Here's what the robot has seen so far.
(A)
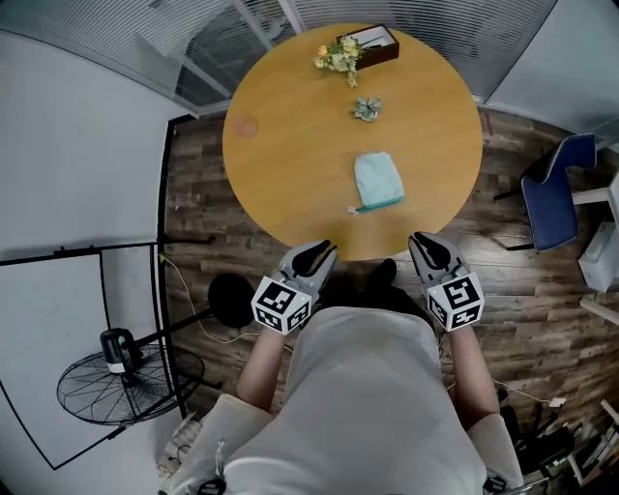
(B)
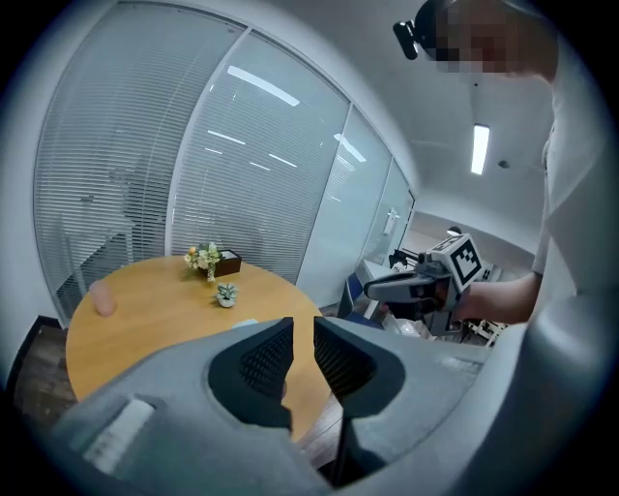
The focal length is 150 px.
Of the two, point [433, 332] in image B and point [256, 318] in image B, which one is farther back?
point [256, 318] in image B
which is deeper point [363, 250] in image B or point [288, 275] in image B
point [363, 250] in image B
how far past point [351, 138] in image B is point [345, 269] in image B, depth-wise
2.6 ft
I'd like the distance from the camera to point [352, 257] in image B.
6.9 ft
